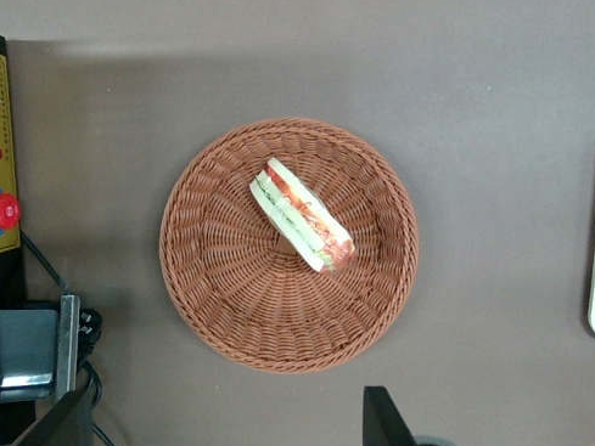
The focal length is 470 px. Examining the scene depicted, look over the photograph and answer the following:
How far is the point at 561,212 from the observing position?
1.910ft

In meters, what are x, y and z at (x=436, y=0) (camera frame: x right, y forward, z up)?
(0.165, 0.553, 0.266)

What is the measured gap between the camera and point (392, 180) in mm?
523

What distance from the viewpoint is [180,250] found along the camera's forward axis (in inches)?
21.69

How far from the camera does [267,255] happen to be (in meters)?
0.574

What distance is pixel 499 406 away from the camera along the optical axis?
0.613 metres

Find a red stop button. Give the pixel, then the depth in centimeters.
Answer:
(4, 212), 51.4 centimeters

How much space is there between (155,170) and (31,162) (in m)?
0.156

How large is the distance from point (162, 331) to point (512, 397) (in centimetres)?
45.6

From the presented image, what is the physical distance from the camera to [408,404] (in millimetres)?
613

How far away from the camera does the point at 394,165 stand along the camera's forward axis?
22.72 inches

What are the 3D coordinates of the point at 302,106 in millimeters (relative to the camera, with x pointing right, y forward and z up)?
(6, 569, 142)

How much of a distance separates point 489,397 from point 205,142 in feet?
1.590

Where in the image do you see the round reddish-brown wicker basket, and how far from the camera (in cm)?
(231, 298), 58.3 cm

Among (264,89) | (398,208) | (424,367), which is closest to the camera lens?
(398,208)

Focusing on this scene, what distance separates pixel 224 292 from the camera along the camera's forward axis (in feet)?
1.907

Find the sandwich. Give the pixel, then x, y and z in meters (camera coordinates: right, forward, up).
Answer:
(303, 216), at (0.006, 0.490, 0.007)

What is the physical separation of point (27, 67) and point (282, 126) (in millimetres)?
329

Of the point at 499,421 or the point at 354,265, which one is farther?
the point at 499,421

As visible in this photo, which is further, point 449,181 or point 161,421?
point 161,421
